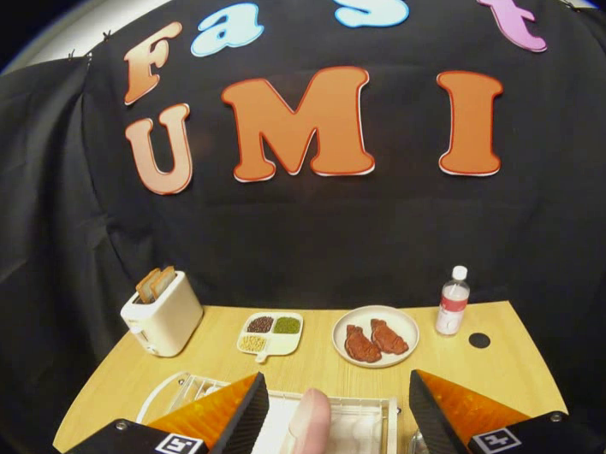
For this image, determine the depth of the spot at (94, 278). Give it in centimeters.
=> 83.1 centimeters
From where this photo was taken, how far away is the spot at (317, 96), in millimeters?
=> 560 millimeters
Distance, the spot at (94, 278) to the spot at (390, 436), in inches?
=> 42.8 inches
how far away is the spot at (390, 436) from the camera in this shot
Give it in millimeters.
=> 280 millimeters
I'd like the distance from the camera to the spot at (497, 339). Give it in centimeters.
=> 45.8 centimeters
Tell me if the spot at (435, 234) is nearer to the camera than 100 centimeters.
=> Yes
